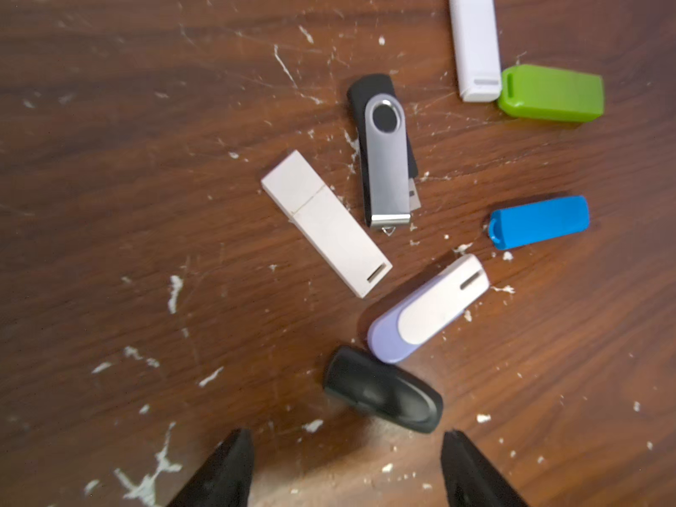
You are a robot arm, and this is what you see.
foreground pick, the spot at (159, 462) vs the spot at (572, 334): spot at (159, 462)
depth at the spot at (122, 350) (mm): 102
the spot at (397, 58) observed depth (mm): 134
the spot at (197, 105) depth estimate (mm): 113
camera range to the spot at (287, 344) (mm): 114
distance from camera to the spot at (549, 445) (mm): 139
